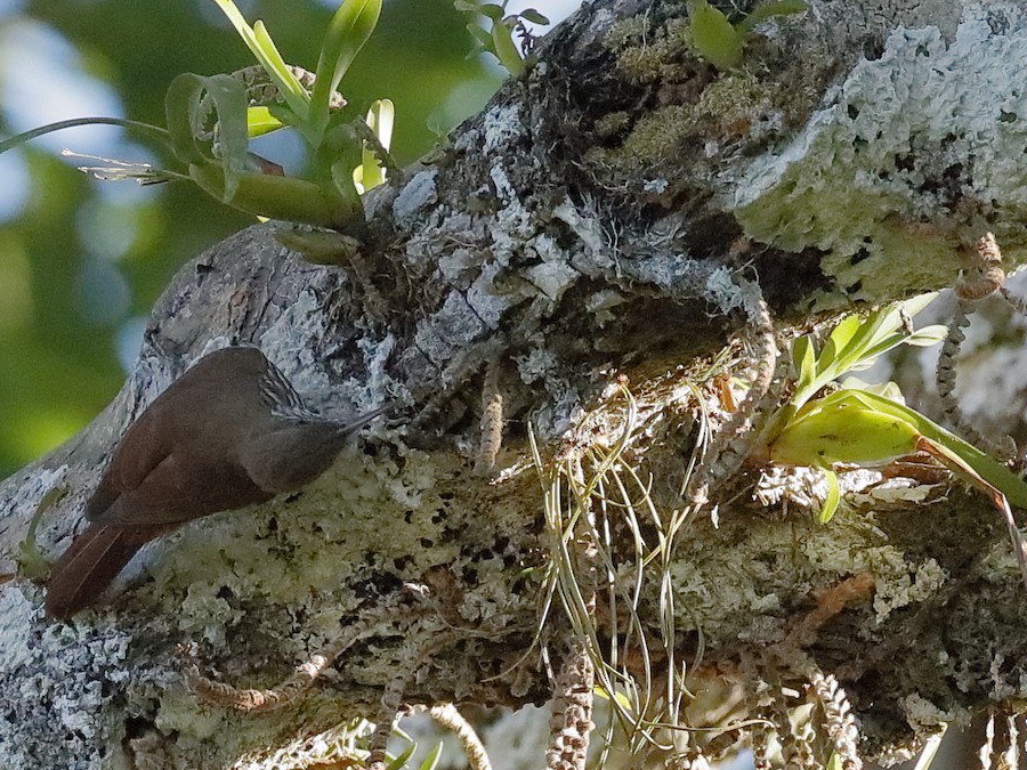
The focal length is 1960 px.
Estimate the brown bird at <197, 464>'s real width, not how big it looks in the image. Measure in millimeters.

61 millimetres.

The brown bird at <197, 464> is how far from the green leaf at <19, 139>? Measure in millimeters.

167 millimetres.

Give me a length estimate for the brown bird at <197, 464>. Measure in millimeters.

183 millimetres.

